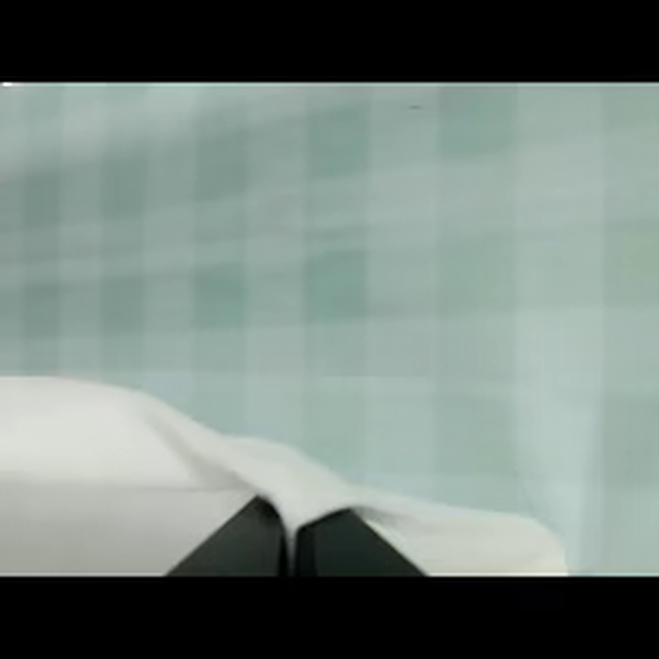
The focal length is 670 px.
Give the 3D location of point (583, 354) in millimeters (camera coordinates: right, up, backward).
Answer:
(142, 6, -322)

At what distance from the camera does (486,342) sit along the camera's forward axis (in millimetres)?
346

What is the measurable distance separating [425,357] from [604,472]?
0.103m

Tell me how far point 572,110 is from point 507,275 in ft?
0.271

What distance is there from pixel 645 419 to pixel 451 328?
10.0 cm

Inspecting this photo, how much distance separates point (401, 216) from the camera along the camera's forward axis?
0.369 meters

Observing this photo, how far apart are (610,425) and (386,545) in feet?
0.698

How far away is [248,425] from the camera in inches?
16.34

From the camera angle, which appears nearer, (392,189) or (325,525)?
(325,525)

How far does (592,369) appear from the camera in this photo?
1.048 ft

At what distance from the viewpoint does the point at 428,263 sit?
14.25 inches

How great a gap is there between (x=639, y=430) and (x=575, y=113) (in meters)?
0.154

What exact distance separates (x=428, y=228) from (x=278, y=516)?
0.789 ft

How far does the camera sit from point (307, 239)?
0.397 meters

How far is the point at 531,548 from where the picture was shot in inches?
13.27

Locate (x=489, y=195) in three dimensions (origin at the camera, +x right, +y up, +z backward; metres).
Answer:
(0.105, 0.088, -0.347)

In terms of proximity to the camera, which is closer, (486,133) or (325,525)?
(325,525)

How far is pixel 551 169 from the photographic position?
0.330 metres

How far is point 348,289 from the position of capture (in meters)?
0.384

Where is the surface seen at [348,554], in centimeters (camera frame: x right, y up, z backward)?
(1.3, -3.9, -14.0)
